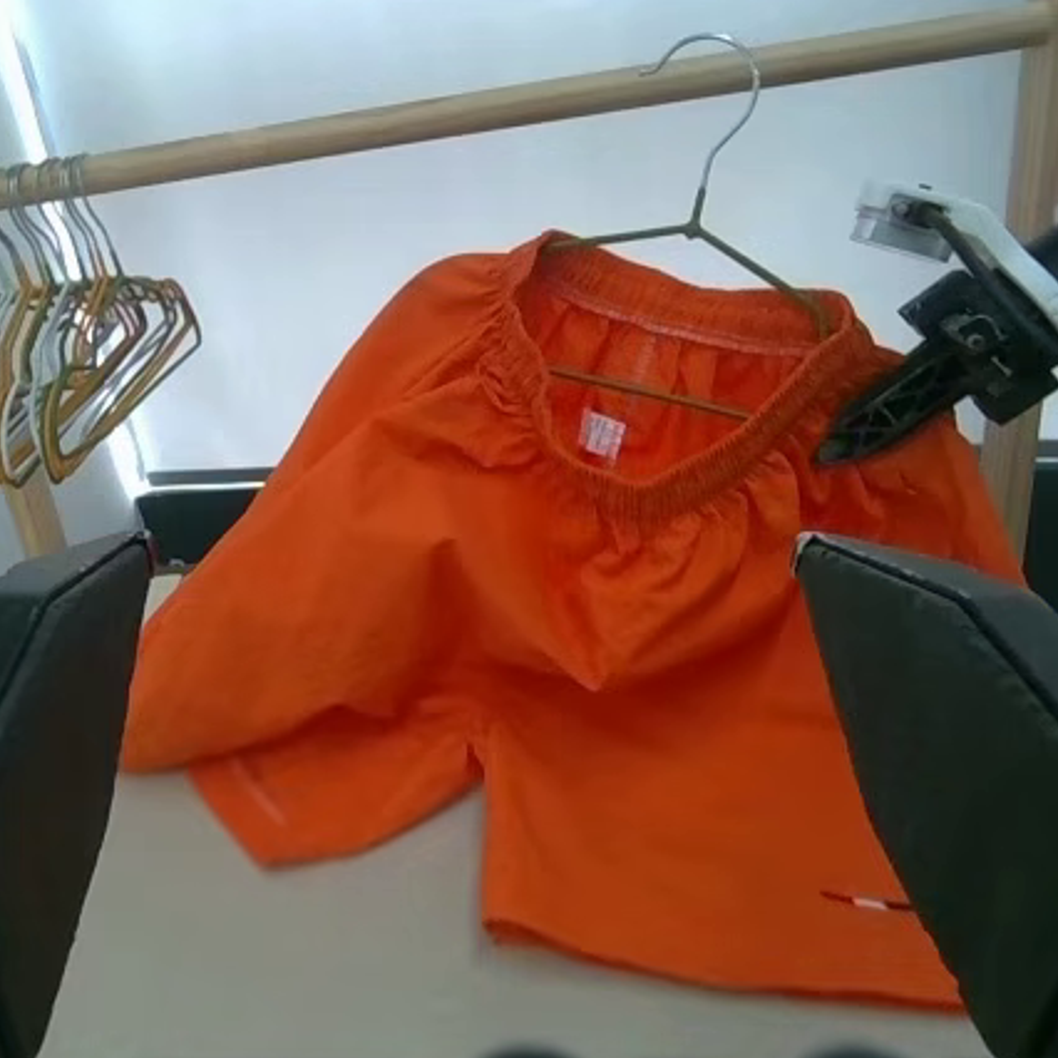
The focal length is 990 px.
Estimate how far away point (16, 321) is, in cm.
74.5
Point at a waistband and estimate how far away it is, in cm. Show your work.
Location: (761, 316)
Edges: (490, 352), (801, 419)
Span in pixels = sqrt((801 - 490)^2 + (419 - 352)^2) = 318 px
Real span ≈ 14.8 cm
Depth = focal length * real span / span in pixels = 990 * 14.8 / 318 = 46.1 cm
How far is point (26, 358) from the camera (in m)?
0.72
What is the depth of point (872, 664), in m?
0.09
